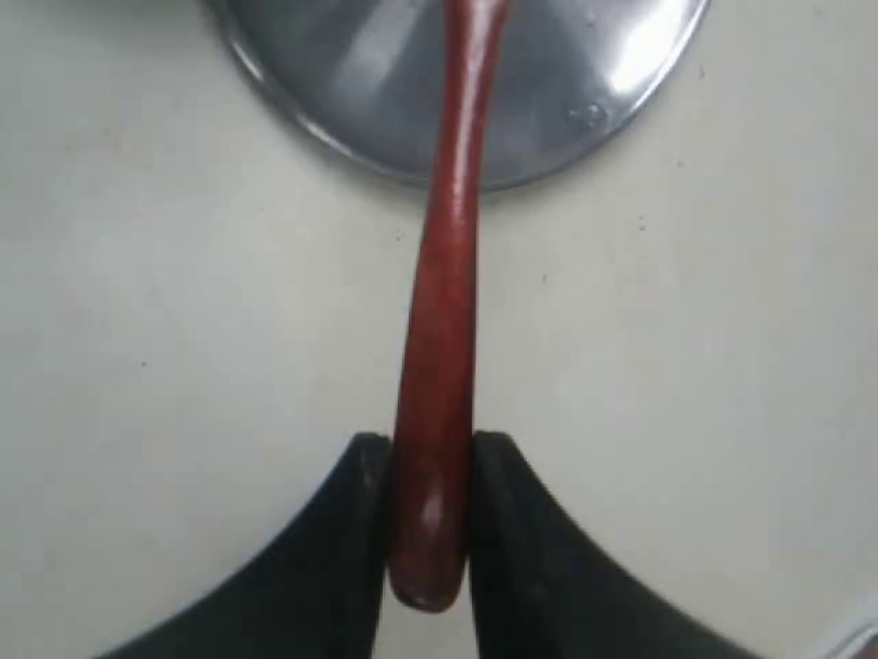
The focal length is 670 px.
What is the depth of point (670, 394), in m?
0.375
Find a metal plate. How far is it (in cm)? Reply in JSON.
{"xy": [349, 67], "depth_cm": 23.1}
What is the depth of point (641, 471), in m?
0.388
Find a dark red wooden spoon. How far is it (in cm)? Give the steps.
Position in the image: (434, 418)
Opposite edges: (412, 301), (476, 306)
Size in the image = √((476 - 412)² + (306 - 301)²) = 64 px
Physical size ≈ 1.1 cm
Distance from the camera = focal length × physical size / size in the image = 670 × 1.1 / 64 = 11.5 cm
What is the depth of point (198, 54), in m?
0.213
